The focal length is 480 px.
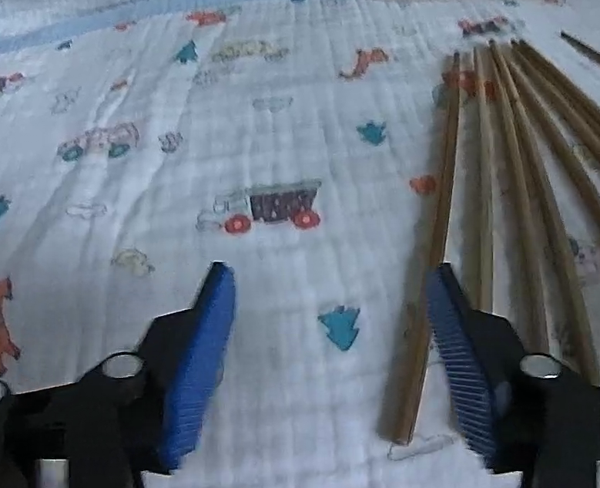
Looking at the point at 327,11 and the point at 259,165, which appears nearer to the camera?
the point at 259,165

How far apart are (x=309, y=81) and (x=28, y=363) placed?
214 mm

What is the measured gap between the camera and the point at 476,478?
137 mm

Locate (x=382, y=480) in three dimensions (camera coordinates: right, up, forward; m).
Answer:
(0.025, -0.079, 0.141)

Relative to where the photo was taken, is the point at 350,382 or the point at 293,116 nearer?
the point at 350,382

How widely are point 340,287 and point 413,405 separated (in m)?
0.056

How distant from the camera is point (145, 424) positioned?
7.1cm

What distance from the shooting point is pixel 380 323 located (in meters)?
0.176

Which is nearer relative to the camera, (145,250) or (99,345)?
(99,345)

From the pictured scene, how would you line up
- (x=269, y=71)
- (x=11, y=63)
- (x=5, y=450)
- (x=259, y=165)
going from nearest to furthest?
1. (x=5, y=450)
2. (x=259, y=165)
3. (x=269, y=71)
4. (x=11, y=63)

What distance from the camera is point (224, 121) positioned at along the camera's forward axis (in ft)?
0.826

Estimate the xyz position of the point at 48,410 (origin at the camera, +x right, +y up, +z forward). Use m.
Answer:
(-0.045, -0.032, 0.073)

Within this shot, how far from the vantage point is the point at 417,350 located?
16.8cm

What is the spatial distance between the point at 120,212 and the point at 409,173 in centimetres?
13.9

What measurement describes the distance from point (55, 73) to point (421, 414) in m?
0.320

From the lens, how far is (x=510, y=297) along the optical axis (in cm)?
17.6

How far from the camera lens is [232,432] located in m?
0.154

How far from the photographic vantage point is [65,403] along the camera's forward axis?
7.4 cm

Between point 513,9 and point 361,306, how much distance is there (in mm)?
287

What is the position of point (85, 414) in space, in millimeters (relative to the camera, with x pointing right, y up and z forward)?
(-35, -29, 68)

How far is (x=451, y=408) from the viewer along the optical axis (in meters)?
0.153

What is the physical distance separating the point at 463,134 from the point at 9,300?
23.8 cm

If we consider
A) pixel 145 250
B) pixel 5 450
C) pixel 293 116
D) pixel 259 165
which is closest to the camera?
pixel 5 450
